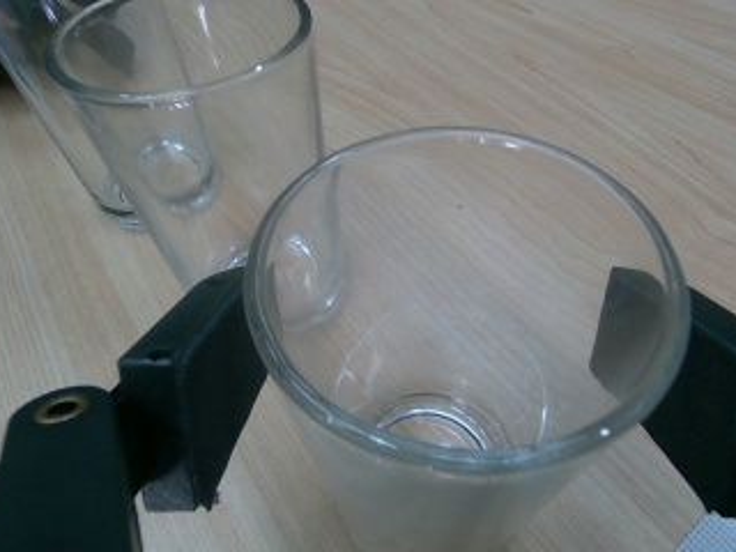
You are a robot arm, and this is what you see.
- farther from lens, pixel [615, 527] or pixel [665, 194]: pixel [665, 194]
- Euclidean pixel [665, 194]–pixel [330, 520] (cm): 20.8
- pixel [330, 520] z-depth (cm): 15.1
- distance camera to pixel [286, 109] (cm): 12.3
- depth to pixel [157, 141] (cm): 11.7
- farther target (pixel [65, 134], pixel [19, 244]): pixel [19, 244]
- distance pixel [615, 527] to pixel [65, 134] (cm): 23.8
